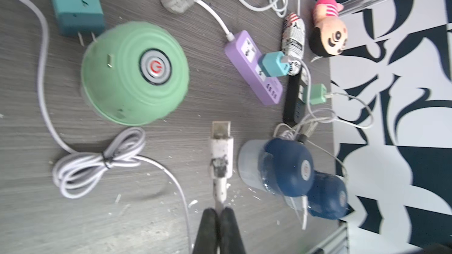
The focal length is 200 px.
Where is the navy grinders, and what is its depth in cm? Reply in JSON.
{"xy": [286, 172], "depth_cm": 30.8}
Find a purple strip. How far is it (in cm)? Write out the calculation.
Position in the image: (253, 72)
Endpoints: (234, 39), (276, 104)
Apparent span = √((276 - 234)² + (104 - 39)²) = 77 px
True span ≈ 15.6 cm
Depth = focal length × true span / apparent span = 200 × 15.6 / 77 = 40.5 cm
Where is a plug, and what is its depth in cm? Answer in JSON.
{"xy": [220, 149], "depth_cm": 8.6}
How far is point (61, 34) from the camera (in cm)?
22.0
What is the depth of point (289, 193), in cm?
31.8
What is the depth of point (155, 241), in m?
0.269
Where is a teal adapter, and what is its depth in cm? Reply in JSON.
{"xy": [76, 8], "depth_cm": 20.7}
